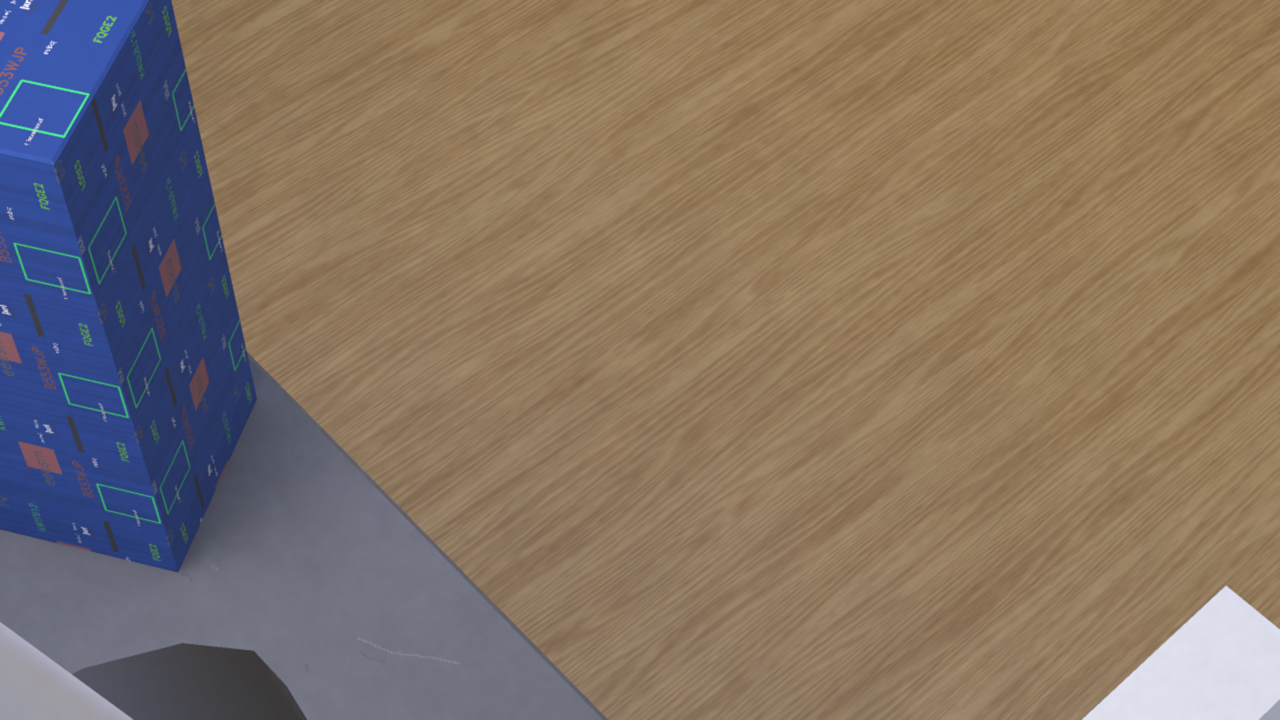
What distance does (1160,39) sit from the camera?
2.08 meters

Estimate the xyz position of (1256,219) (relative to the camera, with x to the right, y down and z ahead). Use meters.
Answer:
(0.585, -0.133, 1.937)

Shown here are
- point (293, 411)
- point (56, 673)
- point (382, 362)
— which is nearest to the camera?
point (56, 673)

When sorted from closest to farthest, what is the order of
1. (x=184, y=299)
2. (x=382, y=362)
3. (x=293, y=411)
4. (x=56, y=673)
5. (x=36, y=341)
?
(x=56, y=673) < (x=36, y=341) < (x=184, y=299) < (x=293, y=411) < (x=382, y=362)

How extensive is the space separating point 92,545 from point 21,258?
0.486 feet

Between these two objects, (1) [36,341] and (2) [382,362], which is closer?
(1) [36,341]

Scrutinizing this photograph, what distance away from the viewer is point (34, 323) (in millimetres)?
556

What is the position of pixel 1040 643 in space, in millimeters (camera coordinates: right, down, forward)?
(326, 230, 1659)

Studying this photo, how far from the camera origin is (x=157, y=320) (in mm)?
586

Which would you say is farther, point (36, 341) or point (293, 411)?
point (293, 411)

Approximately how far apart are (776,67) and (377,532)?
1.44 meters

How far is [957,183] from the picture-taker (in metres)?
1.95

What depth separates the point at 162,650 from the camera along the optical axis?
0.41m

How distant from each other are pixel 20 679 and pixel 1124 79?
73.81 inches

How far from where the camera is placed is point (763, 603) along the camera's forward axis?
1.67 m

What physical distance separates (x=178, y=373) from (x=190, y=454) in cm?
3.7

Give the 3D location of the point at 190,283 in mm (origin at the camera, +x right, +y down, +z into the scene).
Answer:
(-134, -23, 606)

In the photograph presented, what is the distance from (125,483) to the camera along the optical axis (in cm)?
61.4

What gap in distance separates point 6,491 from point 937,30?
1569 mm

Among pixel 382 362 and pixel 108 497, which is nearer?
pixel 108 497

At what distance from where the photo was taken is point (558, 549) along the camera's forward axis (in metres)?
1.70

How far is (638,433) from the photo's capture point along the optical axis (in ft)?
5.81

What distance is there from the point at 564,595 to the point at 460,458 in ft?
0.53
